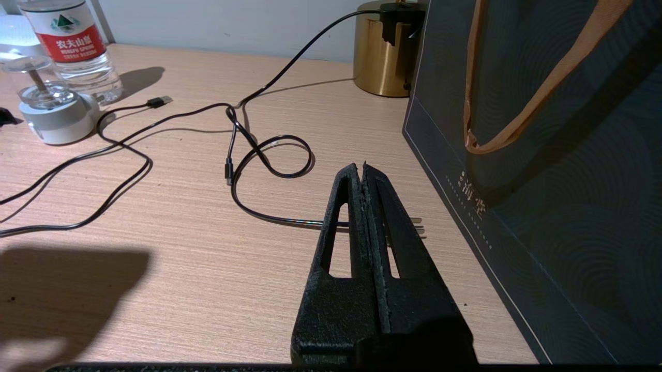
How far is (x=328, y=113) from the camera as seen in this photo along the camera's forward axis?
0.450m

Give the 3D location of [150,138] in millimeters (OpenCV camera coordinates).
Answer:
(-219, -58, 405)

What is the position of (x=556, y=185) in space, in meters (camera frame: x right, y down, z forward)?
(0.132, -0.001, 0.194)

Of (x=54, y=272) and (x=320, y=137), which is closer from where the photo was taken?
(x=54, y=272)

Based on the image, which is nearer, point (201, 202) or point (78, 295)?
point (78, 295)

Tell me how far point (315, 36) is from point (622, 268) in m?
0.530

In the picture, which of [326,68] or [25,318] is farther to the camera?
[326,68]

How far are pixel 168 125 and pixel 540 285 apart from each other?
1.399 feet

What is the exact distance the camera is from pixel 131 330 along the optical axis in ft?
0.774

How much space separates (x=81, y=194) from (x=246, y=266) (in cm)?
19.9

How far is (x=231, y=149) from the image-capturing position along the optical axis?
1.278 ft

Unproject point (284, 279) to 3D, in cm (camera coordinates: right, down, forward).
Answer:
(-3.7, 7.4, 26.8)

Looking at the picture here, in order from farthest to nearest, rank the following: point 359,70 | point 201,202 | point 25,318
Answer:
point 359,70 > point 201,202 > point 25,318

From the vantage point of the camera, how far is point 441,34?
11.60 inches

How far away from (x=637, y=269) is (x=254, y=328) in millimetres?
224

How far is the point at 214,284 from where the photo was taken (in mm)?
264

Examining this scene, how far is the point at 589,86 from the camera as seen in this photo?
16.7 centimetres

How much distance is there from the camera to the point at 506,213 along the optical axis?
24.0 centimetres

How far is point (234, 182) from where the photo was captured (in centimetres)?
35.0

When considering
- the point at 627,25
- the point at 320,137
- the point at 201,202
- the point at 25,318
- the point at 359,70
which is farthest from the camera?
the point at 359,70

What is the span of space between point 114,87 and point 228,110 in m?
0.164

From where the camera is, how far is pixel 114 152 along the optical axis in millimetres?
385

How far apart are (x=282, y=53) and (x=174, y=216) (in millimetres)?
412
